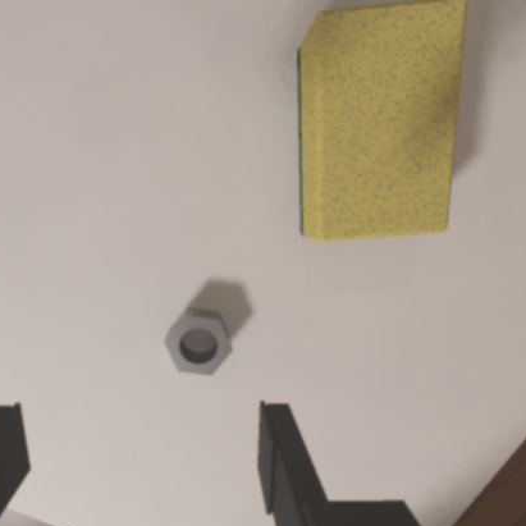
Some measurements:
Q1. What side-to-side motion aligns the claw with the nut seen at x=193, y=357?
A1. Right by 0.4 inches.

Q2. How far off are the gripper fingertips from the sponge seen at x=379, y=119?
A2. Approximately 5.9 inches.

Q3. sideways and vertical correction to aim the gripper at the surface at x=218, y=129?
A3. Right by 0.9 inches, then up by 3.7 inches.

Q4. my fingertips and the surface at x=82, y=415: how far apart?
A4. Approximately 5.8 inches.

